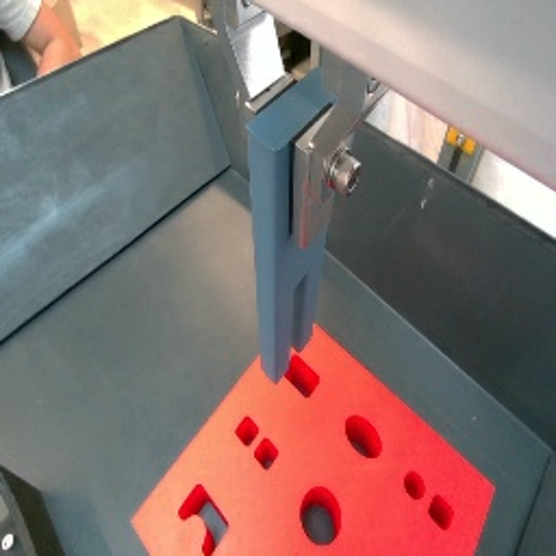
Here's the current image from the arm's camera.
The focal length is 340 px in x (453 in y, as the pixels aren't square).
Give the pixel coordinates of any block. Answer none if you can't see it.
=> 381,502
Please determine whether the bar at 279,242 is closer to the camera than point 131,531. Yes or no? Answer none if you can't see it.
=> yes
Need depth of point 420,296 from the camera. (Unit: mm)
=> 422
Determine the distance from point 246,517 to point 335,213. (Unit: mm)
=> 309
